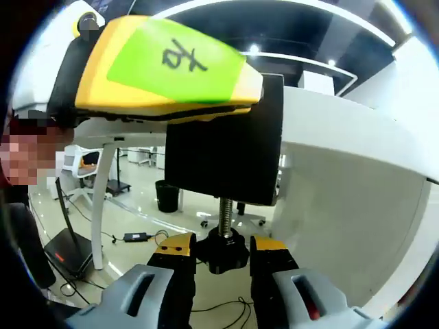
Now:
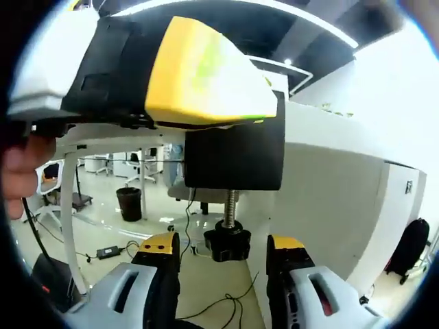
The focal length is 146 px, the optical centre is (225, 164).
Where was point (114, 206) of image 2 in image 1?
[152, 196]
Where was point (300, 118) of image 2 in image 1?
[312, 109]
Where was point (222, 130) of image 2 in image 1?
[205, 123]
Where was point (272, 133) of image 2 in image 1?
[265, 127]
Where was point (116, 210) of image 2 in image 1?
[154, 200]
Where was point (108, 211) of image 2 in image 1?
[145, 200]
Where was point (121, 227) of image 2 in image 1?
[155, 216]
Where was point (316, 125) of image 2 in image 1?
[337, 119]
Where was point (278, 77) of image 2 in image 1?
[323, 78]
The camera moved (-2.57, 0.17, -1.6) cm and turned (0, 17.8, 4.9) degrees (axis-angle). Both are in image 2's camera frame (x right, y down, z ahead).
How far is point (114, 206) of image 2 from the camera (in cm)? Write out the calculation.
Same point in image 1: (152, 196)
Lens distortion: too large to triangulate
Depth ≈ 129.5 cm
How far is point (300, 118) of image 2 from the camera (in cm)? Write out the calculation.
Same point in image 1: (312, 109)
Lens distortion: too large to triangulate
Depth ≈ 7.0 cm
